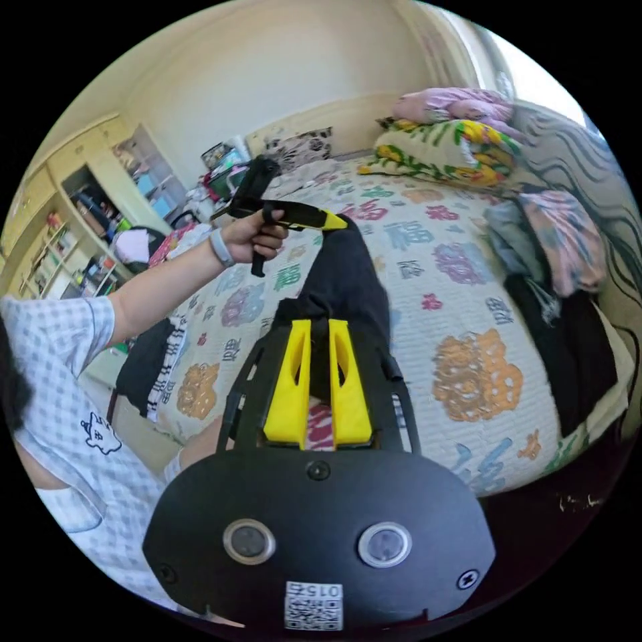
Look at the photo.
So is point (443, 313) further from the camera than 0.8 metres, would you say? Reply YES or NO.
NO
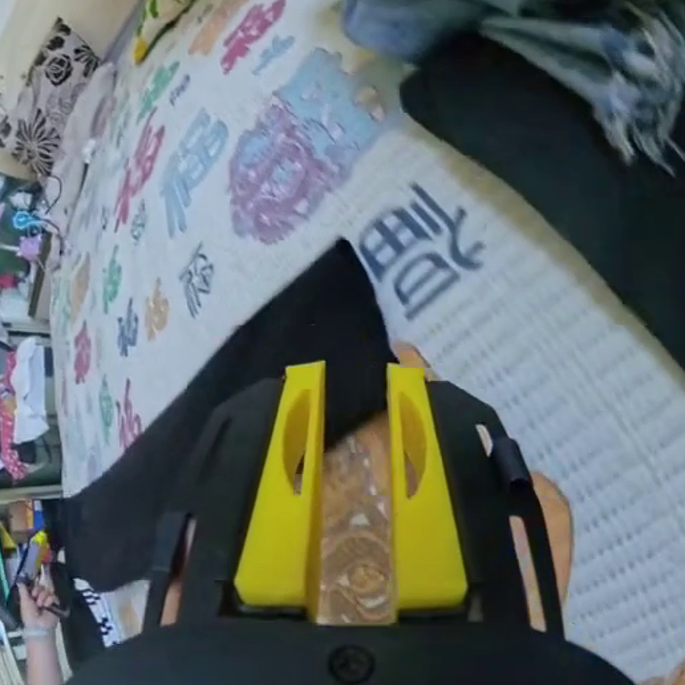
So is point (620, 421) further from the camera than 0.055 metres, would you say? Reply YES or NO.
YES
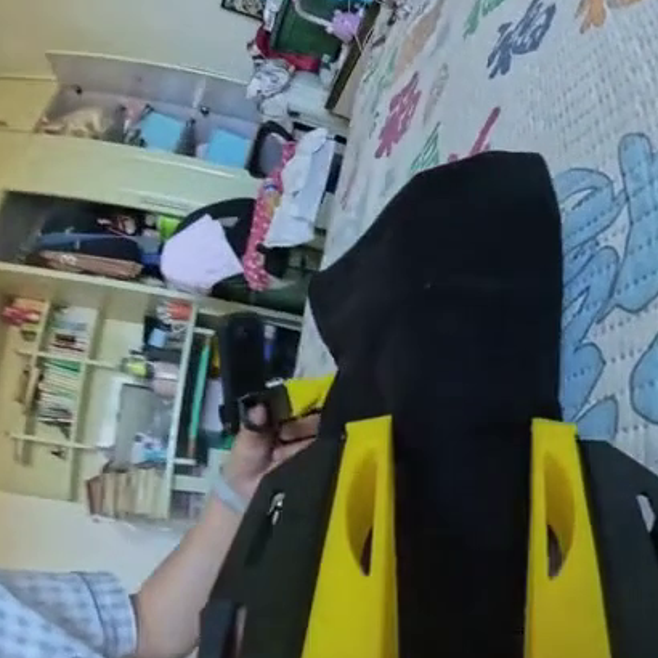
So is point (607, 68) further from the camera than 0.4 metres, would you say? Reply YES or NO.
NO
